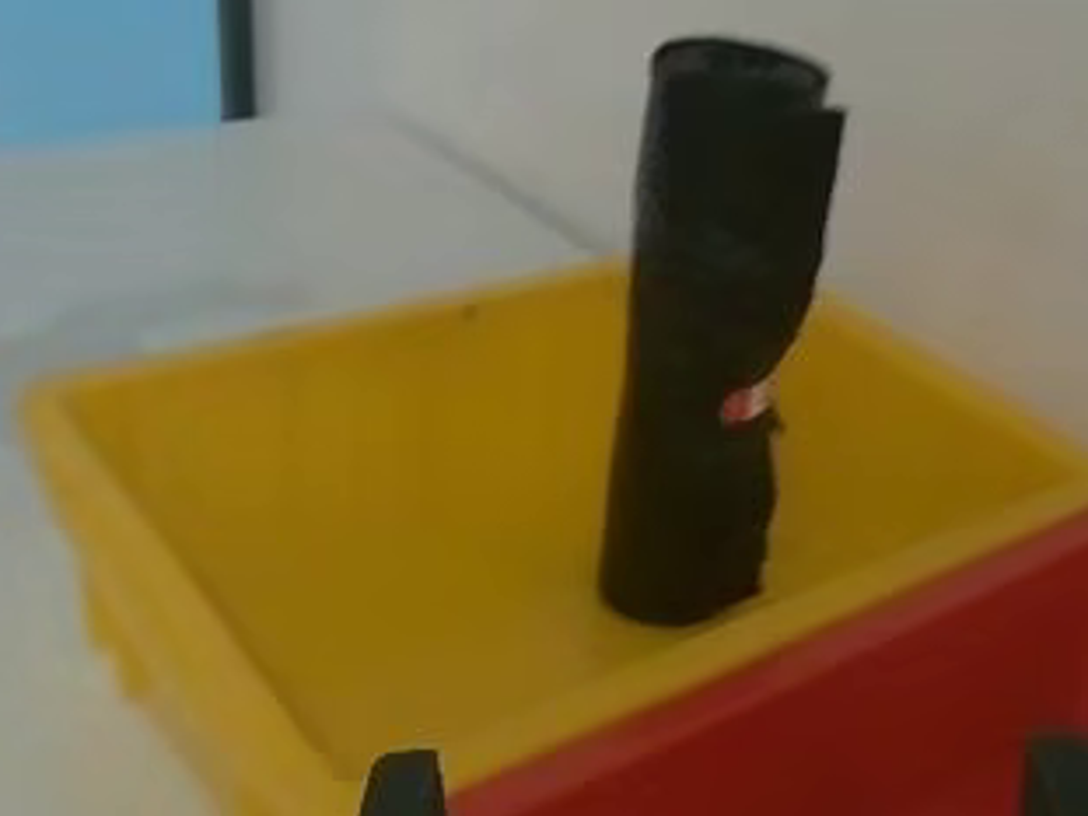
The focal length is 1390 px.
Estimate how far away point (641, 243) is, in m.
0.352
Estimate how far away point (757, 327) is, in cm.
35.2
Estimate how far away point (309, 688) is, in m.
0.373
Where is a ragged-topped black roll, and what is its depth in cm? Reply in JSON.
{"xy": [743, 131], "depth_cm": 32.1}
